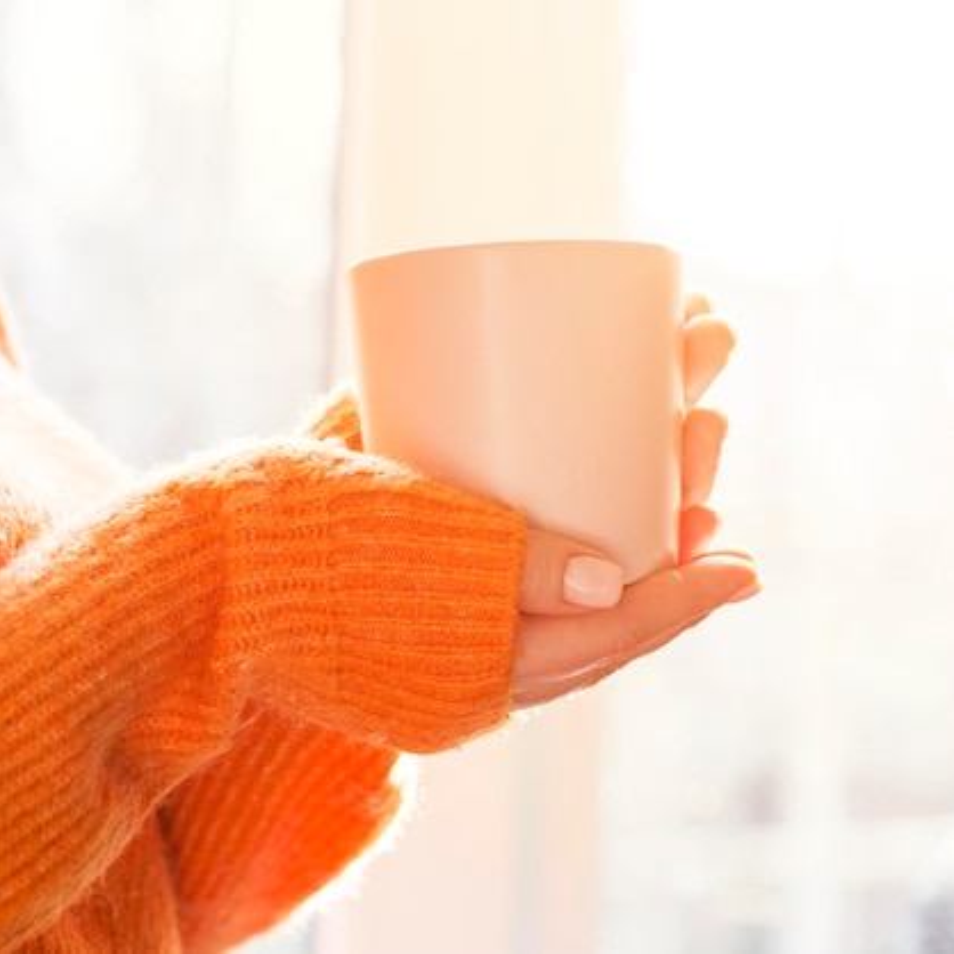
<question>teleop here, will the white mug at (535, 382) fit between the pads at 3.2 centimetres open? Reply YES or NO.</question>
<answer>NO</answer>
